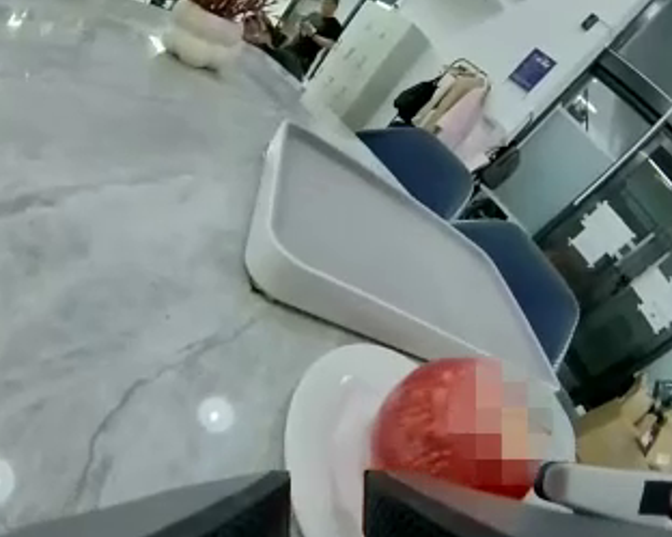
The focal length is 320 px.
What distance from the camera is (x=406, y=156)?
92.5 cm

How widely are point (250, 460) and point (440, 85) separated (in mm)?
3582

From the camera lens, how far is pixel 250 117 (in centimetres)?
40.9

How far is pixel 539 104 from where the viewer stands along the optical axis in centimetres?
282.6

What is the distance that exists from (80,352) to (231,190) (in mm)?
180

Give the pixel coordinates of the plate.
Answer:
[322,473]

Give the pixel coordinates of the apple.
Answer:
[446, 419]

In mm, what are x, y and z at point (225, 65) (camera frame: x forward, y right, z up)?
(468, -170, 324)

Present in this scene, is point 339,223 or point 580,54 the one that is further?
point 580,54

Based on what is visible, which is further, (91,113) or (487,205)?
(487,205)

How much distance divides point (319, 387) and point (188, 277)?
9.8cm

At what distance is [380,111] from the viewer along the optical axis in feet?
12.864

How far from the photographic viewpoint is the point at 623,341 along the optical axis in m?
2.548

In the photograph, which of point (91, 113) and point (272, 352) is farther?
point (91, 113)

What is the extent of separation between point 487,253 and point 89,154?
0.732 metres

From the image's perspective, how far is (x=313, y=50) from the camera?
11.004ft

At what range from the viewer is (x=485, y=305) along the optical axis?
0.409m

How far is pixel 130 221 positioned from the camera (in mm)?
178

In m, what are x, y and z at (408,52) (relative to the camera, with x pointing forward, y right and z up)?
(3.460, 0.825, 2.497)
